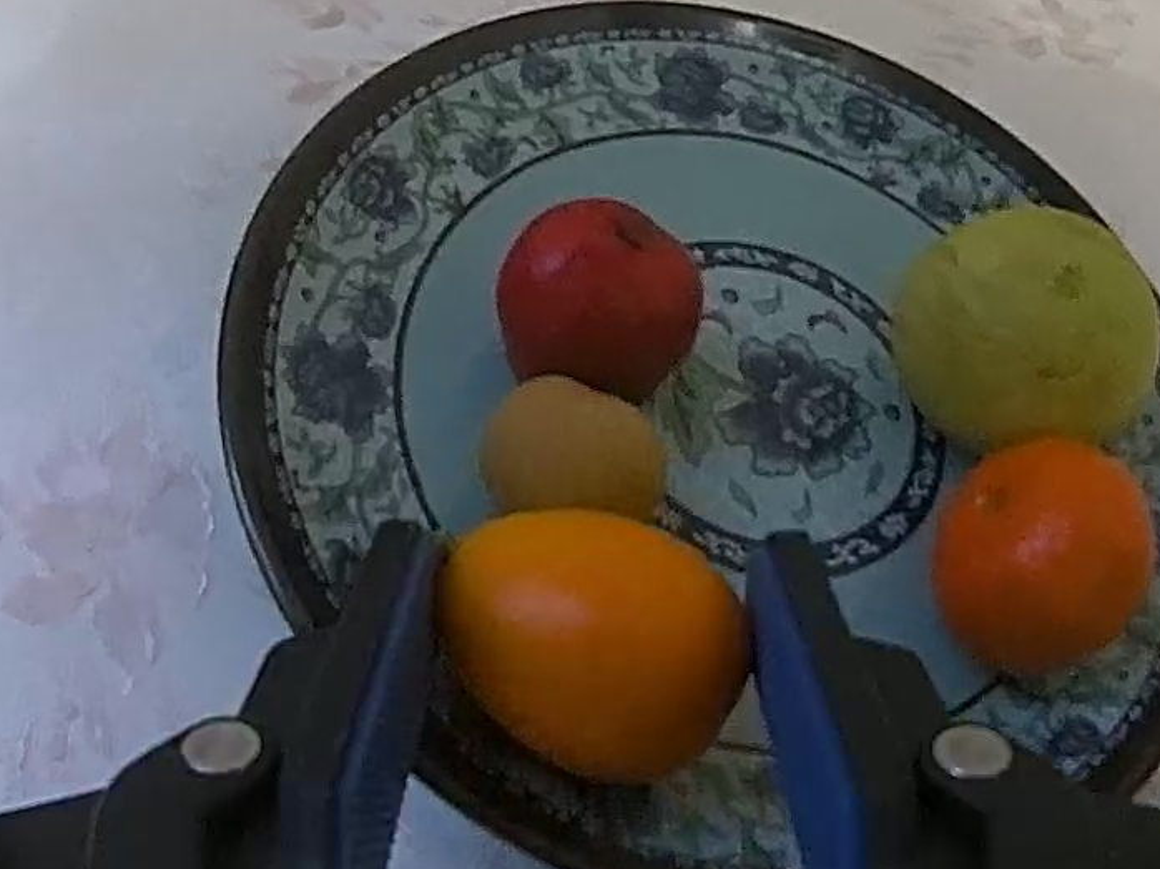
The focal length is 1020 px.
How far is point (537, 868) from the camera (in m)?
0.121
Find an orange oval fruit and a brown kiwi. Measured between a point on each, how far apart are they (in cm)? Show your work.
Orange oval fruit: pixel (590, 643), depth ≈ 10.6 cm
Brown kiwi: pixel (570, 449), depth ≈ 13.3 cm
Offset across the image ≈ 1.8 cm
Depth offset = 13.3 − 10.6 = 2.7 cm
Distance = √(offset across the image² + depth offset²) = √(1.8² + 2.7²) = 3.2 cm
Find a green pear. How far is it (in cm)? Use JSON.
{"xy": [1027, 324], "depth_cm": 14.9}
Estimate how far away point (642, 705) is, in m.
0.106
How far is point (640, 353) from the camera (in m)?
0.149
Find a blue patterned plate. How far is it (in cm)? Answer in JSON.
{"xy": [363, 225], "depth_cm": 16.9}
